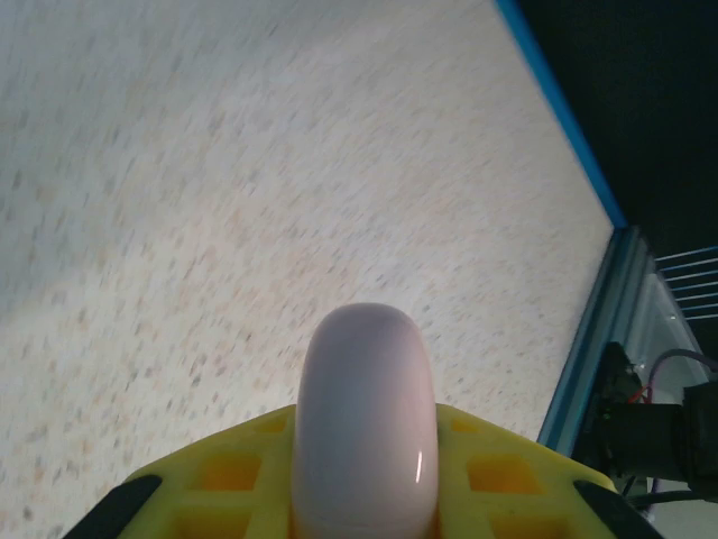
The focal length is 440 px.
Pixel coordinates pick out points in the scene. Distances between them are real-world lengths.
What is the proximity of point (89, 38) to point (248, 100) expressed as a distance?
0.259ft

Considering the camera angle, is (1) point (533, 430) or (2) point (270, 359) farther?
(1) point (533, 430)

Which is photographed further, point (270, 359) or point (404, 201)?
point (404, 201)

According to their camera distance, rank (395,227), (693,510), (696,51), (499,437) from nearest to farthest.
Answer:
(499,437), (395,227), (696,51), (693,510)

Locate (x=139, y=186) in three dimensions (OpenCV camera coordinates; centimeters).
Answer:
(-10.1, -3.8, 20.0)

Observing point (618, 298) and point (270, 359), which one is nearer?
point (270, 359)

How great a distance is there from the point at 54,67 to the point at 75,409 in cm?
14.5

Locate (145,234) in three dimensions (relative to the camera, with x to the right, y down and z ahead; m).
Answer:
(-0.097, -0.016, 0.198)

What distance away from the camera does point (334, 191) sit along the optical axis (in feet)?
0.895

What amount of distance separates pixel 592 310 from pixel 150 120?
448 mm

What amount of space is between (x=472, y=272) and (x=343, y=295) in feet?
0.424

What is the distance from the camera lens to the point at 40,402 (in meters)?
0.162

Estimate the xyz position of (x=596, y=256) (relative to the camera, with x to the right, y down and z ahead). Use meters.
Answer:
(0.269, -0.014, 0.492)

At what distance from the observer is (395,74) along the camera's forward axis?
13.22 inches

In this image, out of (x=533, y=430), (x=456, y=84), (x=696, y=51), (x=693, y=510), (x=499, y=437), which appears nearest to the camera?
(x=499, y=437)

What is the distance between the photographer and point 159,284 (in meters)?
0.197

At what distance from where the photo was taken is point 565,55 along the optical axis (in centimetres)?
52.2

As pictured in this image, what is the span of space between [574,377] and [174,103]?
1.303 feet

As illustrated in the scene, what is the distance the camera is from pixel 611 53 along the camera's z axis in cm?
49.6

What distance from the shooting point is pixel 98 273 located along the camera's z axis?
18.2 cm

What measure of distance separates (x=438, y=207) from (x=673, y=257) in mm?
450

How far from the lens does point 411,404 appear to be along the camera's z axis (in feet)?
0.191

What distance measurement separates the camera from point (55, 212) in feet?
0.582
